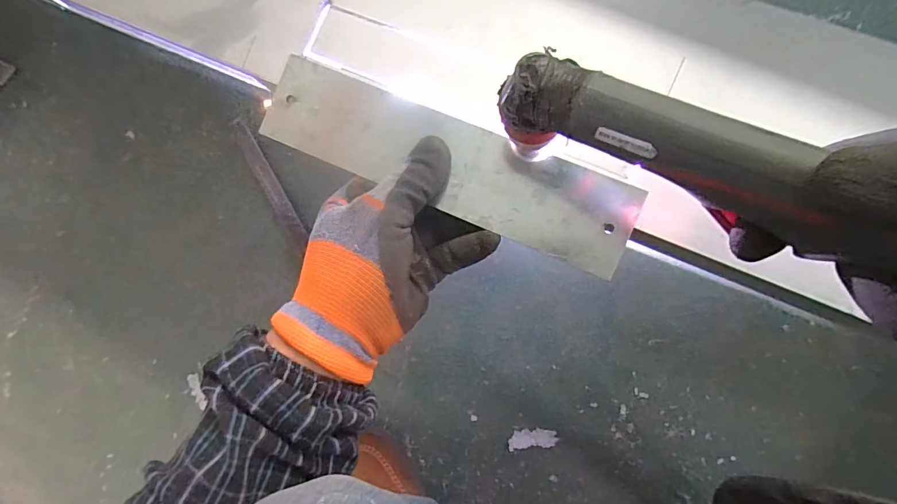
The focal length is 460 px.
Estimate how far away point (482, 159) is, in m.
0.287
